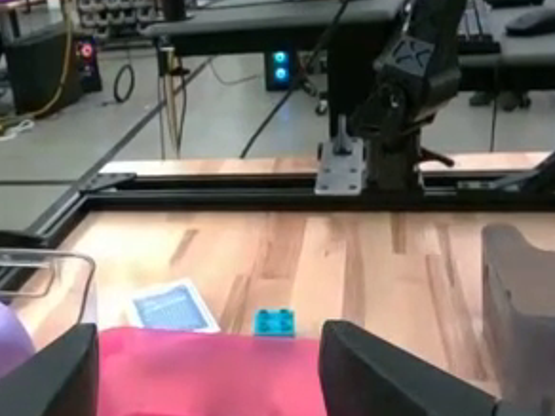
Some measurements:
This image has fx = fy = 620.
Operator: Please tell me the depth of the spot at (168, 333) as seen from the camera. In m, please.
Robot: Around 0.40 m.
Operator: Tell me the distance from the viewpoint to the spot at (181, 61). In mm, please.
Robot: Around 1288 mm.
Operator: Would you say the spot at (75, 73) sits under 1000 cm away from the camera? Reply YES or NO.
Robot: YES.
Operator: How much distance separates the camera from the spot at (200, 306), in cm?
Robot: Around 51 cm.
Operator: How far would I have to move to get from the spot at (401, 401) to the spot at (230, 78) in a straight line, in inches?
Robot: Around 186 in.
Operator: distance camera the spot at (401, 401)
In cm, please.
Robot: Around 8 cm.
